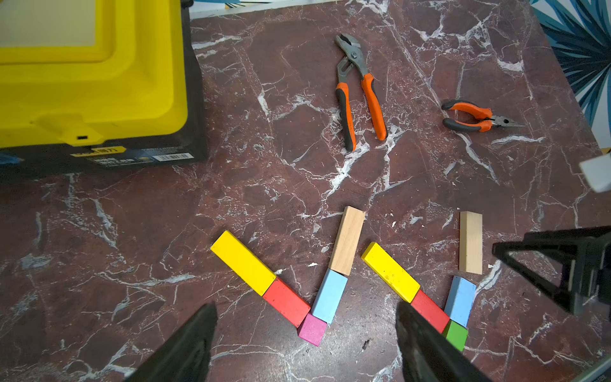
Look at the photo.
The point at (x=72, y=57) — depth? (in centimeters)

Its depth is about 13.7 cm.

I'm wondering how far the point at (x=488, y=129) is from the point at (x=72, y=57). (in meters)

Best guess: 0.544 m.

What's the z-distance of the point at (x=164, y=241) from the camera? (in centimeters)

Its depth is about 28.7 cm.

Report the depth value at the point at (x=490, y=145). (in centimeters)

39.9 cm from the camera.

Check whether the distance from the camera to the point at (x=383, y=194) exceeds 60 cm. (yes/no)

No

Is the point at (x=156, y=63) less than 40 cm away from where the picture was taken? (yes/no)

Yes

